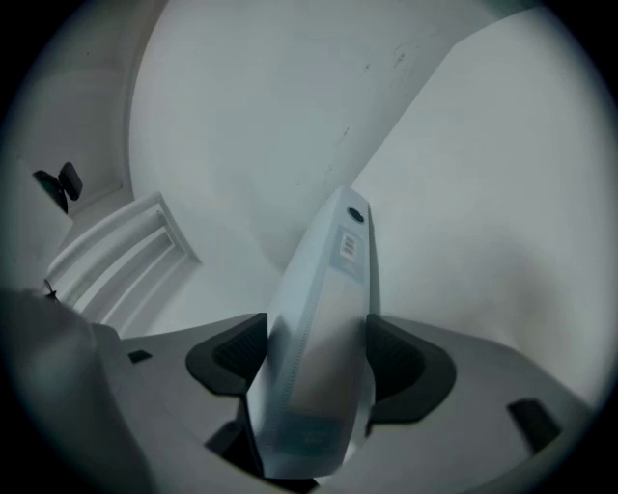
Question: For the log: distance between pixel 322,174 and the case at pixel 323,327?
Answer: Around 612 millimetres.

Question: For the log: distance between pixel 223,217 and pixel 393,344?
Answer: Around 928 millimetres.

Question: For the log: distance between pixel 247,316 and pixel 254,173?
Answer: Around 682 millimetres.

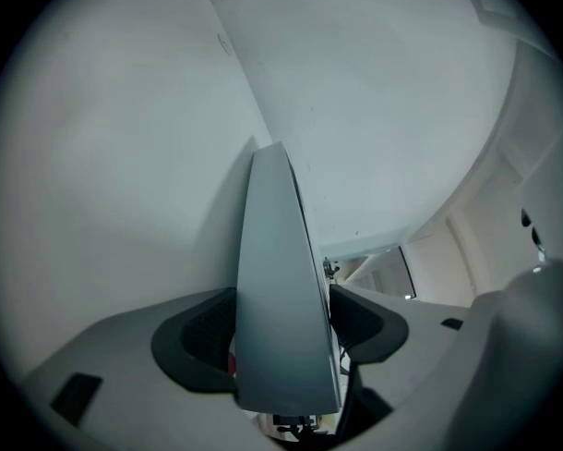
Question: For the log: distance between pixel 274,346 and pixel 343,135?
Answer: Around 701 millimetres.

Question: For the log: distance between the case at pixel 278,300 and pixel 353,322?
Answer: Around 46 millimetres.

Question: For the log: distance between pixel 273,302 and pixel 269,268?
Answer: Around 24 millimetres.

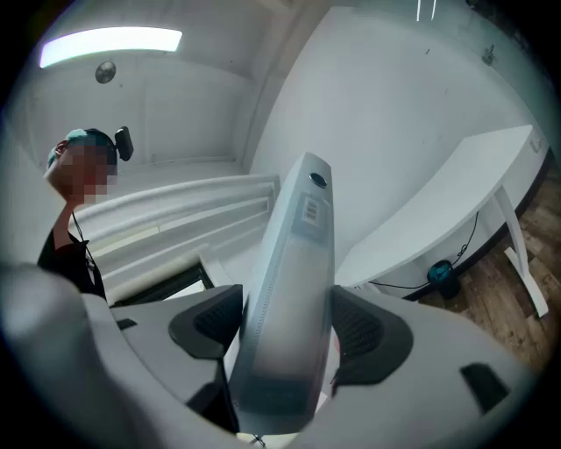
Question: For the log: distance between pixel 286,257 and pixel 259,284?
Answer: Around 26 millimetres.

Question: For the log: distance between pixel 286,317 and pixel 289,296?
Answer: Around 13 millimetres.

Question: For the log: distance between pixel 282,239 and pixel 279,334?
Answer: Around 63 millimetres.

